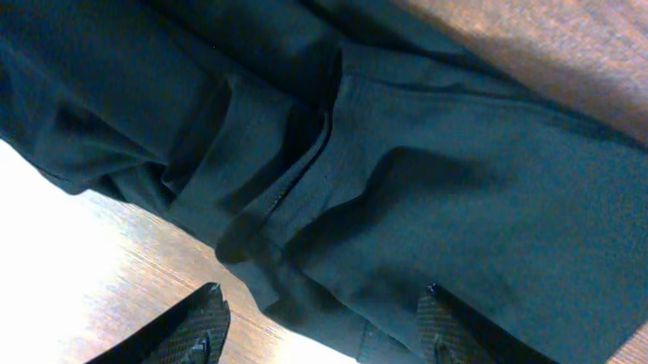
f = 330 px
| tool tip to the black cloth at 375,173 | 2.6 inches |
